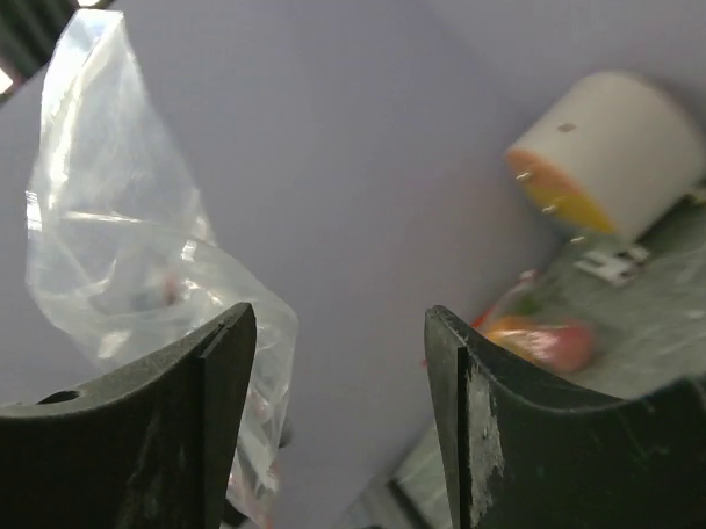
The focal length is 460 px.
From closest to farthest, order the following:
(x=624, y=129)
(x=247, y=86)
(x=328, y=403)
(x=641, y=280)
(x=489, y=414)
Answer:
(x=489, y=414)
(x=624, y=129)
(x=641, y=280)
(x=247, y=86)
(x=328, y=403)

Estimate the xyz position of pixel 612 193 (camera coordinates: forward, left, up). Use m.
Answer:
(0.621, -0.358, 0.098)

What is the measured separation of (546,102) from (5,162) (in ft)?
2.959

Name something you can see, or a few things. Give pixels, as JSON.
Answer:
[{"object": "bag", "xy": [128, 251]}]

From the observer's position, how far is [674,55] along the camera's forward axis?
0.602 meters

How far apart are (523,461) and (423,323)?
803 millimetres

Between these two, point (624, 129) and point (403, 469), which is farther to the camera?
point (403, 469)

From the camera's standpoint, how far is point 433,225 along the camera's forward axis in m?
0.849

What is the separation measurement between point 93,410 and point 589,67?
83.8 centimetres

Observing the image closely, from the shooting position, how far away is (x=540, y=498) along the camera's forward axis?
0.061 m

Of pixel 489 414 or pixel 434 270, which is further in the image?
pixel 434 270

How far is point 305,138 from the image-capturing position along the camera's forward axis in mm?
781

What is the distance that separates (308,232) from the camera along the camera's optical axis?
0.790m

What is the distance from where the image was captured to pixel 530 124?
892 millimetres

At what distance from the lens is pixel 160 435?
0.077 metres

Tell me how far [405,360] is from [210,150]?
1.647 feet

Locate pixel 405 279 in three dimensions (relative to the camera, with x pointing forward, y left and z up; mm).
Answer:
(840, -97, -27)

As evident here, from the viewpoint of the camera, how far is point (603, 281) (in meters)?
0.732
